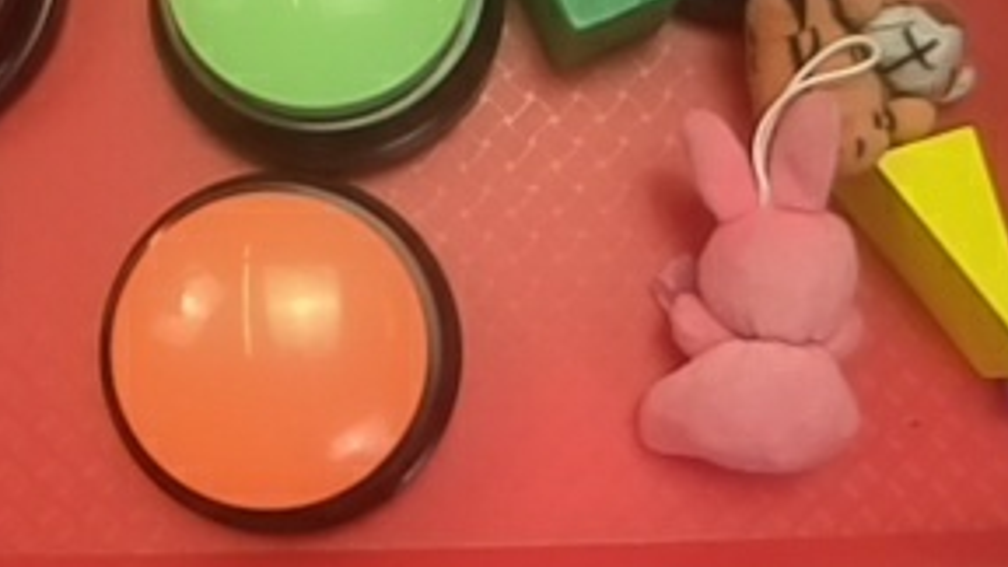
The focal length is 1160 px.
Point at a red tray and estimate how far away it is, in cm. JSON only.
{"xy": [533, 509], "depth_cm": 29.1}
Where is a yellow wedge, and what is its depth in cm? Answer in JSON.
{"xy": [953, 246], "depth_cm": 26.3}
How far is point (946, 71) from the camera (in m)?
0.26
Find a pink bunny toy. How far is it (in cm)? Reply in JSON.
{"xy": [754, 309], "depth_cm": 25.9}
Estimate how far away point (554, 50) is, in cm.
28.7
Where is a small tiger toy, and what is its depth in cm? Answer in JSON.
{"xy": [862, 47], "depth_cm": 26.3}
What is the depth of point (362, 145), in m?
0.28
